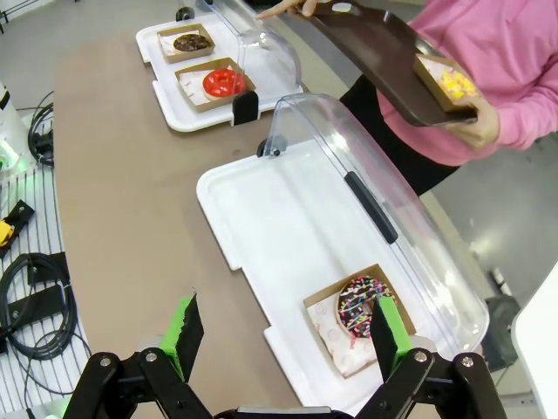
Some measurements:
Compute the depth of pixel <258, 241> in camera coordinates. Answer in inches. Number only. 19.8
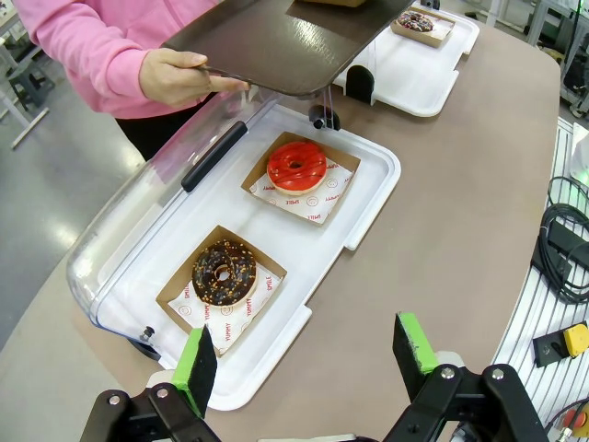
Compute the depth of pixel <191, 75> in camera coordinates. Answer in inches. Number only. 14.5
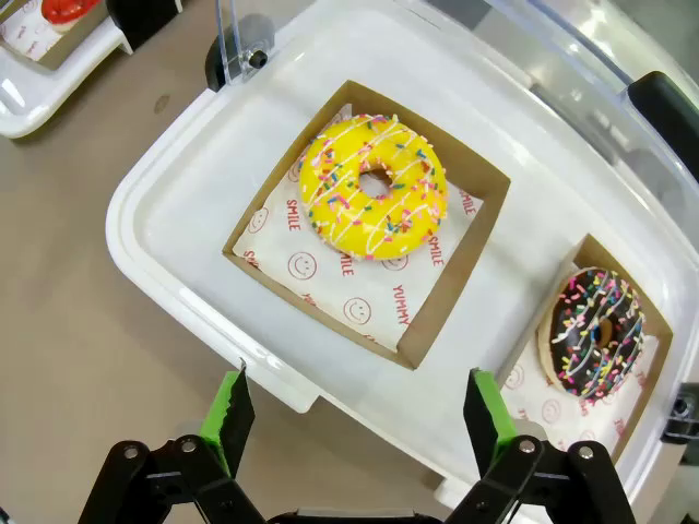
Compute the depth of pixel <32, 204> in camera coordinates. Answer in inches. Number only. 9.1
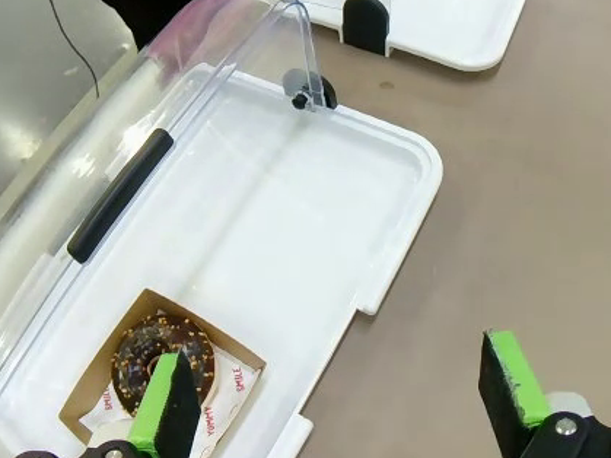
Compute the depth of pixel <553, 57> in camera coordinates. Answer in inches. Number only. 21.9
